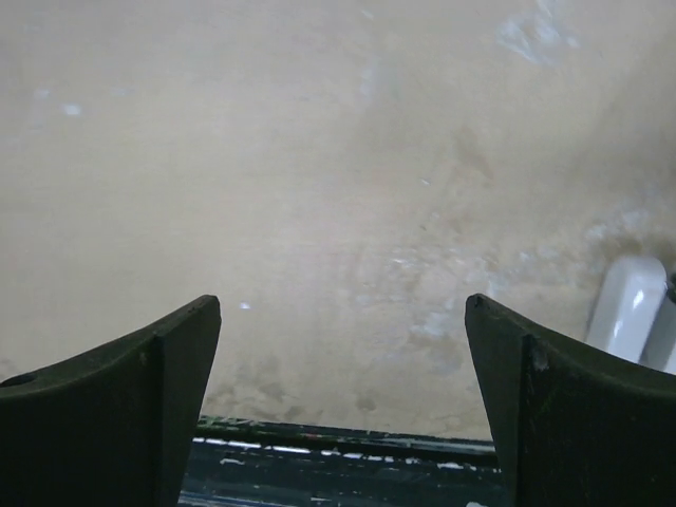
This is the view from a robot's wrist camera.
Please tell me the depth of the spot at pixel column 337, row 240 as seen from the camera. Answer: 25.2 centimeters
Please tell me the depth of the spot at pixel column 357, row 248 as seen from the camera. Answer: 25.2 centimeters
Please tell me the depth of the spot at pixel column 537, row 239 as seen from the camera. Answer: 22.9 centimeters
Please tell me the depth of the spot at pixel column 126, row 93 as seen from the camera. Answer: 24.7 centimeters
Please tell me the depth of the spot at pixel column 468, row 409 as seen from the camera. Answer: 27.5 centimeters
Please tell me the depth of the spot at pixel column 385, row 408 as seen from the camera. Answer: 28.8 centimeters
